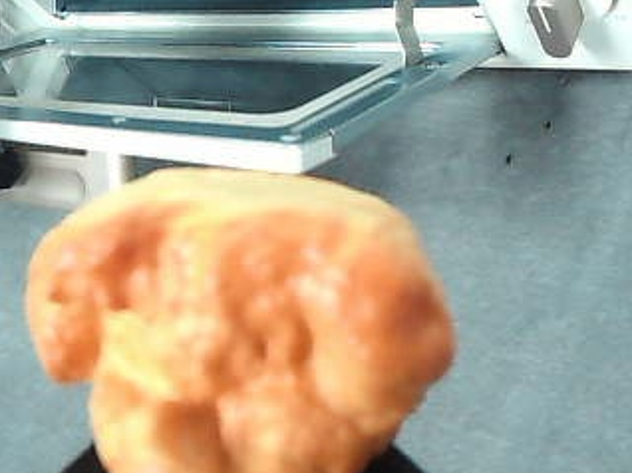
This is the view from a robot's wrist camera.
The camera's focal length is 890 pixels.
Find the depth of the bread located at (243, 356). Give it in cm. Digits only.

8.7

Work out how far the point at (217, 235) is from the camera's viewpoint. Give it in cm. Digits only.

8.9

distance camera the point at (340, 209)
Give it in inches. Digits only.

3.8

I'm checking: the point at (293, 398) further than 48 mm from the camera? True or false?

True

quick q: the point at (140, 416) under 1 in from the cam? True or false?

False

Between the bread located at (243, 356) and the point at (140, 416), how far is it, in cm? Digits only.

1.2

